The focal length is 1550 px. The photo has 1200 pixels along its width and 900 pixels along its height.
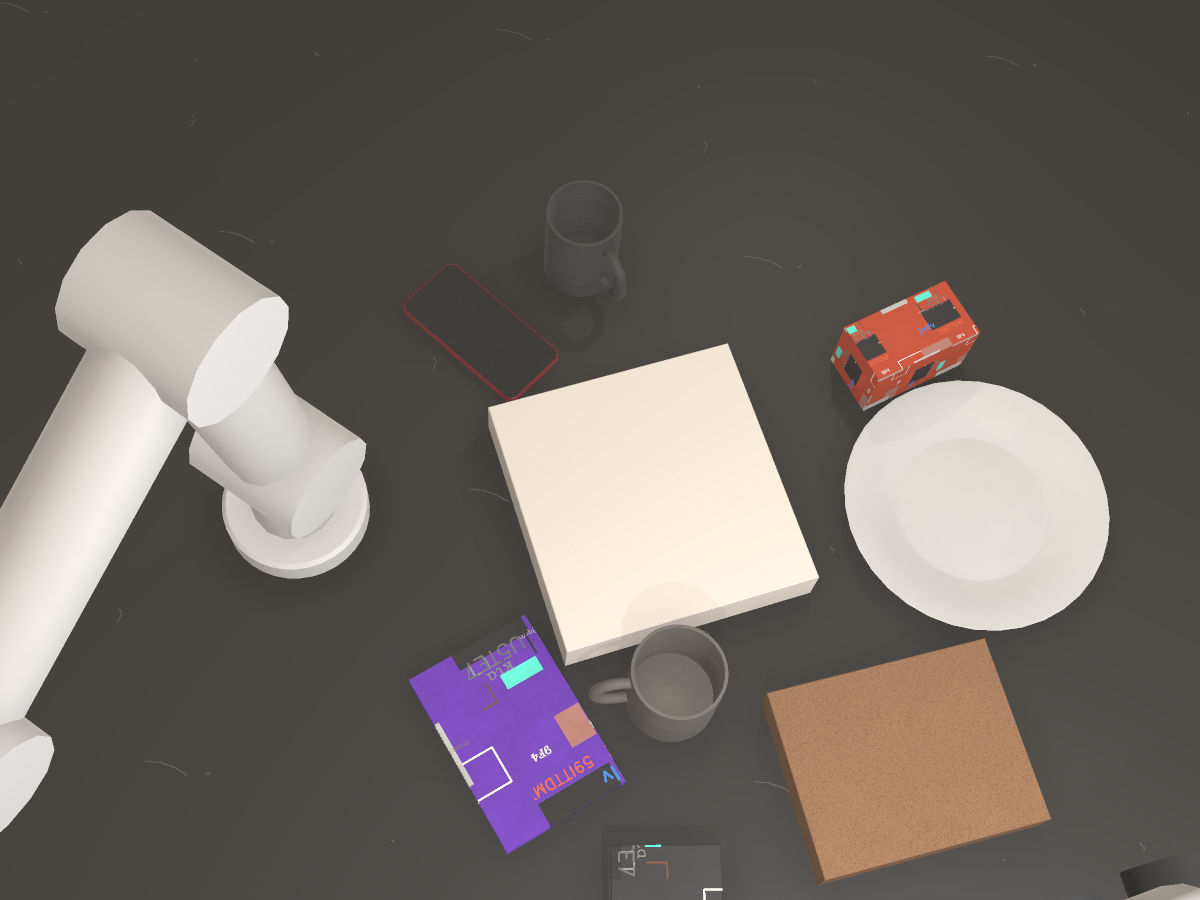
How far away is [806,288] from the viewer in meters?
1.64

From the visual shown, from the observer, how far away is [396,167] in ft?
5.46

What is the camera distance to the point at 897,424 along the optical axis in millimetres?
1562

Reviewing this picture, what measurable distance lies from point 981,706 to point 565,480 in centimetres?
44.0

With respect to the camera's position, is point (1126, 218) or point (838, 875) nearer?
point (838, 875)

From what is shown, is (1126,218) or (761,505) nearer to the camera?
(761,505)

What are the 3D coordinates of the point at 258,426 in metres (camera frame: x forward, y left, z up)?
(1.193, 0.262, 0.018)

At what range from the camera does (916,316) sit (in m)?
1.54

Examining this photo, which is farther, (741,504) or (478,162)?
(478,162)

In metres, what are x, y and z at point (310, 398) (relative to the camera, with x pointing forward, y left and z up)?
(1.554, 0.290, 0.052)

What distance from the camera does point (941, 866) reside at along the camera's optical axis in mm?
1409

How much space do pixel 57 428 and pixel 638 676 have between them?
62.3 cm

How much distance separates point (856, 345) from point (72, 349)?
0.78 m

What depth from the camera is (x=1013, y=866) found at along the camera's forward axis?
1.41 meters

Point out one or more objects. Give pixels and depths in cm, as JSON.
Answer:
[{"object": "phone", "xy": [481, 332], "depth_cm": 158.4}]

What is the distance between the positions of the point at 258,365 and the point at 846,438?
692mm

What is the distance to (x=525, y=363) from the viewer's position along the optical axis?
157.3 centimetres

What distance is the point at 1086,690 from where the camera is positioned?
1.48m
